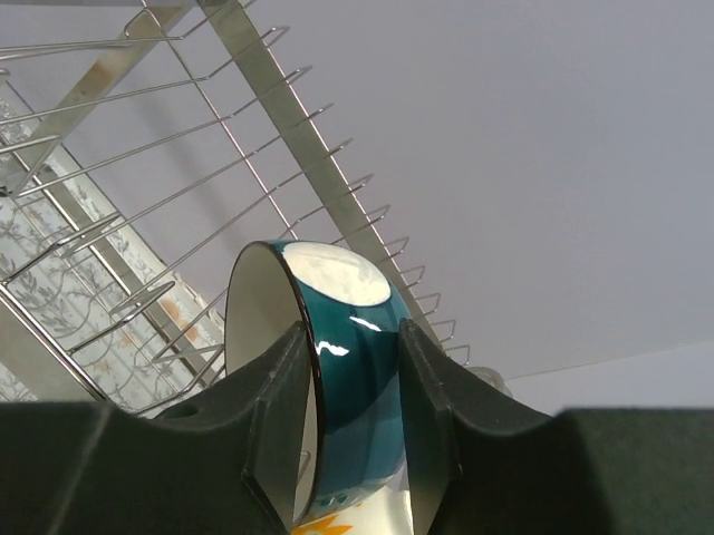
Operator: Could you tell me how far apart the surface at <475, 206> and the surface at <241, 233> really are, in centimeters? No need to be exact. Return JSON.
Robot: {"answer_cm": 30}
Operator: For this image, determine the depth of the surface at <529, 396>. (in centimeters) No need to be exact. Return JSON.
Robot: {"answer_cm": 54}
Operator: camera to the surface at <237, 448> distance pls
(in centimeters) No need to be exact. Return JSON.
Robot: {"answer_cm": 6}
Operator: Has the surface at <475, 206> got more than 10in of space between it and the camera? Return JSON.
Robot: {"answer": true}
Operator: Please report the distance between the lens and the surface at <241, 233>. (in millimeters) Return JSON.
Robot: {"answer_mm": 581}
